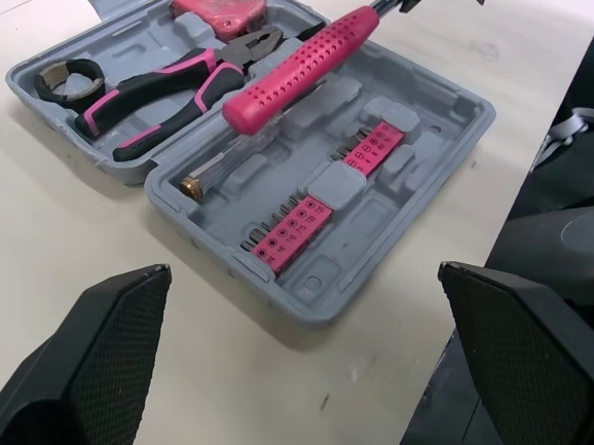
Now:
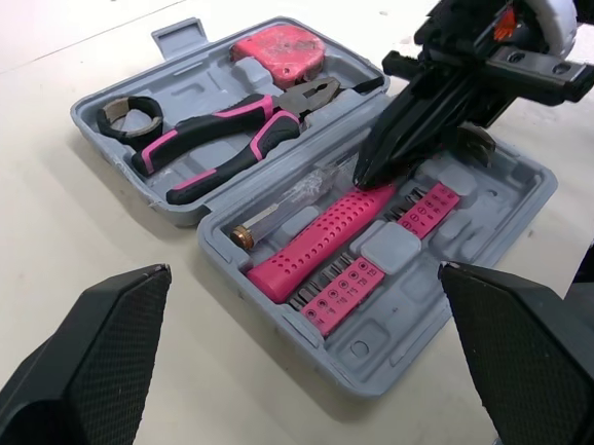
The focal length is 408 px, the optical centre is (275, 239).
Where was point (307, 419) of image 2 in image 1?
[266, 352]
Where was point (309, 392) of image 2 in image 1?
[266, 326]
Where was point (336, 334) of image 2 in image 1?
[289, 271]
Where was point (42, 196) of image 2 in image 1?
out of view
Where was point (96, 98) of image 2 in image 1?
[31, 63]
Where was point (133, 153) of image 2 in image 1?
[75, 116]
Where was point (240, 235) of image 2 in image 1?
[189, 185]
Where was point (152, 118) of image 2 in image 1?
[93, 80]
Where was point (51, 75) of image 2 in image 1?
out of view
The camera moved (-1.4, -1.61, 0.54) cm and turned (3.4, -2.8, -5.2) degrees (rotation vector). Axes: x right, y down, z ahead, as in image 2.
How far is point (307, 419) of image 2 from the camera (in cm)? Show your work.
Match in image 1: (266, 352)
Lens distortion: small
With the camera's turn undone = (266, 352) rotated by (-3.4, 2.8, 5.2) degrees = (274, 378)
Shift in y = 378 − 419 = -41 px
Pixels from centre = 378 − 239 = 139 px
Depth = (focal length × move down − pixels from centre × move ahead) ÷ shift = (408 × (-1.61) − 139 × 0.54) ÷ (-41) = (-656.88 − 75.06) ÷ (-41) = -731.94 ÷ (-41) = 17.9 cm
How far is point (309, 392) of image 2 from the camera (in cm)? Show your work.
Match in image 1: (266, 326)
Lens distortion: small
With the camera's turn undone = (266, 326) rotated by (-3.4, 2.8, 5.2) degrees = (277, 351)
Shift in y = 351 − 392 = -41 px
Pixels from centre = 351 − 239 = 112 px
Depth = (focal length × move down − pixels from centre × move ahead) ÷ shift = (408 × (-1.61) − 112 × 0.54) ÷ (-41) = (-656.88 − 60.48) ÷ (-41) = -717.36 ÷ (-41) = 17.5 cm
